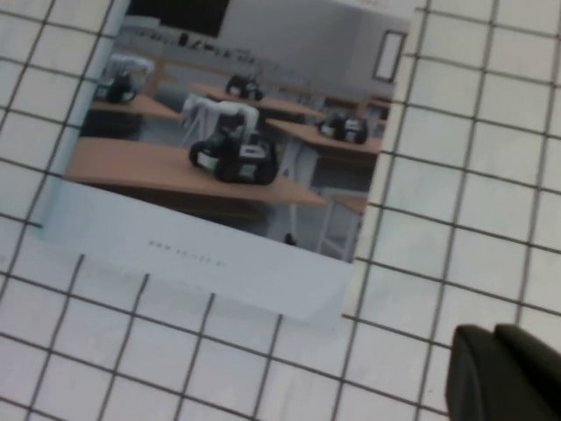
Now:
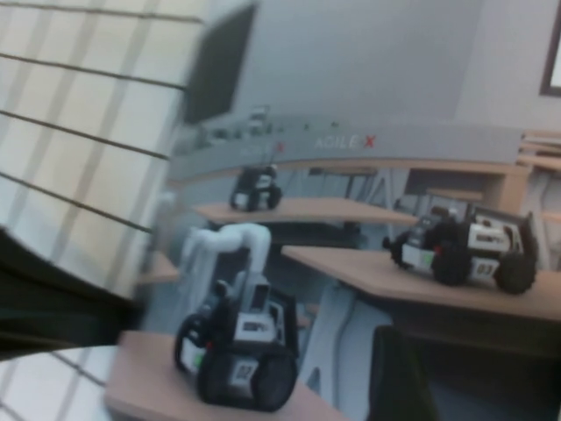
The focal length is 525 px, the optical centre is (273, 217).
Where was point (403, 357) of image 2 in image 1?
on the gripper
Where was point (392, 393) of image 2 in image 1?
on the gripper
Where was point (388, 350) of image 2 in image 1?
on the gripper
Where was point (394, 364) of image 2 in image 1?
on the gripper
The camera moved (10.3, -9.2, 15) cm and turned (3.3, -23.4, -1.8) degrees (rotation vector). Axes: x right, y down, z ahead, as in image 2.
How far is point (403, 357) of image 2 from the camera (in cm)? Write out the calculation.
Same point in image 1: it moves with the camera, so can't triangulate
Estimated depth ≈ 9.8 cm
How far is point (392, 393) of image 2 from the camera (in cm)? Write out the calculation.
Same point in image 1: it moves with the camera, so can't triangulate
Estimated depth ≈ 8.5 cm
